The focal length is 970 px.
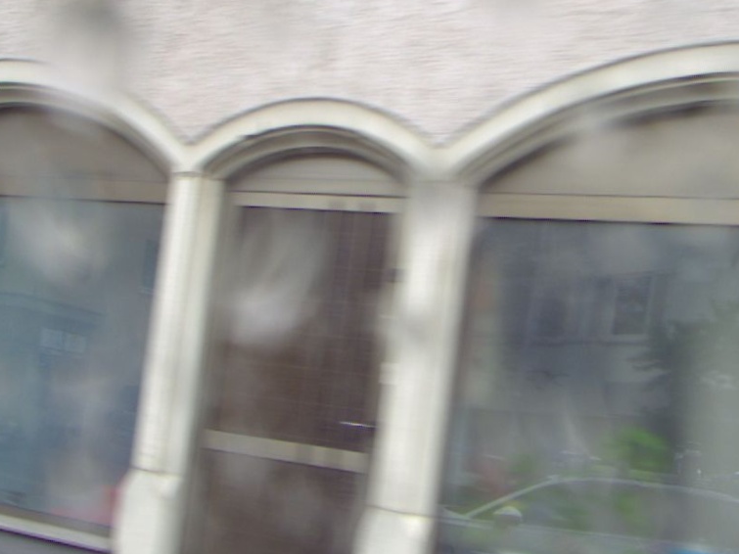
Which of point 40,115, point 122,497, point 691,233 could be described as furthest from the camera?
point 40,115

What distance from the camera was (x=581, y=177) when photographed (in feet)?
13.7

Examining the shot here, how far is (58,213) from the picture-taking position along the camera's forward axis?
18.6 feet

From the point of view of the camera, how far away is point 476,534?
13.7ft

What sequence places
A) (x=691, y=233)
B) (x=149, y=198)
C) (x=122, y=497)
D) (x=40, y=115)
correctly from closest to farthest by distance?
(x=691, y=233) → (x=122, y=497) → (x=149, y=198) → (x=40, y=115)

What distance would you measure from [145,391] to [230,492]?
681 mm

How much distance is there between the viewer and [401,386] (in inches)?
162

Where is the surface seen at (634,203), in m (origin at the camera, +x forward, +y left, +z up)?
(4.09, -1.09, 0.28)

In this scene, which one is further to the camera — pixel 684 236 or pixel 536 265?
pixel 536 265

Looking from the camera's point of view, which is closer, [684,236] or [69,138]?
[684,236]

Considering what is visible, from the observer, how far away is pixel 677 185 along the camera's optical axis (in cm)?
404

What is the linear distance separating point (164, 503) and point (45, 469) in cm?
130

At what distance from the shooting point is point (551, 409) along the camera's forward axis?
15.0 feet

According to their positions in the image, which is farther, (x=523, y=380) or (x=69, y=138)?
(x=69, y=138)

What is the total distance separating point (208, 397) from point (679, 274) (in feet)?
7.22

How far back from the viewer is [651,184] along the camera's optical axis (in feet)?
13.4

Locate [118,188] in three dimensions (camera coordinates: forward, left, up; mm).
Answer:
(4992, 1281, 429)

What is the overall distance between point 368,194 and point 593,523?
1752 mm

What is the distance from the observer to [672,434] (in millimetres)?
3865

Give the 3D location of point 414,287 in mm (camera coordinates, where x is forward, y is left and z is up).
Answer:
(4188, -191, -46)

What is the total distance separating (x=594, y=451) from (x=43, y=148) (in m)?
3.22

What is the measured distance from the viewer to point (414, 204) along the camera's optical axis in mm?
4375

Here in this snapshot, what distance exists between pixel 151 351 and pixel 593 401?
235 cm
